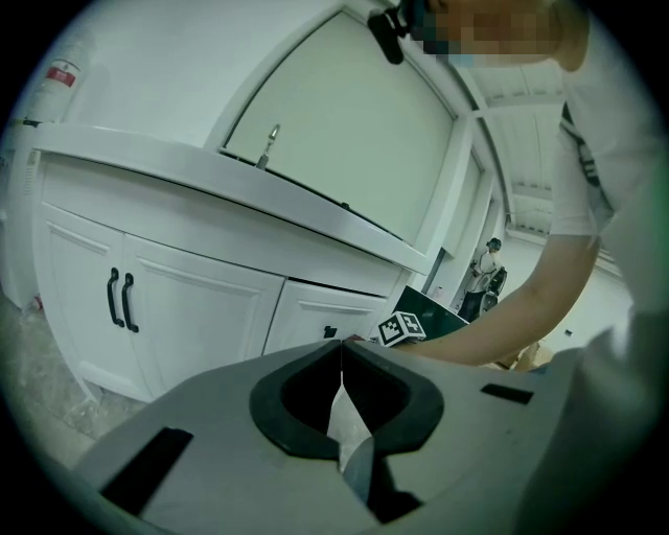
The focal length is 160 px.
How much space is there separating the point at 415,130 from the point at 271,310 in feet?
5.21

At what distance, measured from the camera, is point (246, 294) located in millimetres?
247

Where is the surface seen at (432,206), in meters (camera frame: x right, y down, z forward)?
(0.889, -0.542, 1.291)

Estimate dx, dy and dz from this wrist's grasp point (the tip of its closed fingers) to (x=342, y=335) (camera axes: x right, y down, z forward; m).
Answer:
(0.007, 0.139, 0.291)

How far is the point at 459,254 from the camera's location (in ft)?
5.99

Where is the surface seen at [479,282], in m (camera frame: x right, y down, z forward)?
(1.983, 0.255, 1.750)

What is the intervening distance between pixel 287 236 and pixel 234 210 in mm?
90

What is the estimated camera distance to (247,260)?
231 millimetres

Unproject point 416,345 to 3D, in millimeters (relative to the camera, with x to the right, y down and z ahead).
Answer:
(167, 170, 288)

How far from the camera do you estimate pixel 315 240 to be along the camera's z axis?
270 mm

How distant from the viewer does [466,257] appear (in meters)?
1.76

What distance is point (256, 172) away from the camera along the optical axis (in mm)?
169

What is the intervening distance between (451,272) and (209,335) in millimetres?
2425

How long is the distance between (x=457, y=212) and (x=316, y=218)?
6.978 feet

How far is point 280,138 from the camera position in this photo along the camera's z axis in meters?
0.67

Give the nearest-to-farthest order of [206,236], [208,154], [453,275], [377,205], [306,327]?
[208,154]
[206,236]
[306,327]
[377,205]
[453,275]

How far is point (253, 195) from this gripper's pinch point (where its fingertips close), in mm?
193

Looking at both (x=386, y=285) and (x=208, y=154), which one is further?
(x=386, y=285)

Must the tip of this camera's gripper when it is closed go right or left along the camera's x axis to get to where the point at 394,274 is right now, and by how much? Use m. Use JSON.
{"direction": "right", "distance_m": 0.144}

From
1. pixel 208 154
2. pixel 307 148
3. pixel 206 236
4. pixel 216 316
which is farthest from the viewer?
pixel 307 148

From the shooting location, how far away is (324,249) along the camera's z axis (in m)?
0.28

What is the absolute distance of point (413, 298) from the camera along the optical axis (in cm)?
54.9

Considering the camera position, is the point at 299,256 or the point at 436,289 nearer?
the point at 299,256

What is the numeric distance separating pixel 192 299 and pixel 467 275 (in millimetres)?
2800

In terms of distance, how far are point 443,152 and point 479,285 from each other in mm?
1781

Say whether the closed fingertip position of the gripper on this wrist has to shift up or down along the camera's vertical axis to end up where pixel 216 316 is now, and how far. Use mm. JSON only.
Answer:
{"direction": "down", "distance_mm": 39}
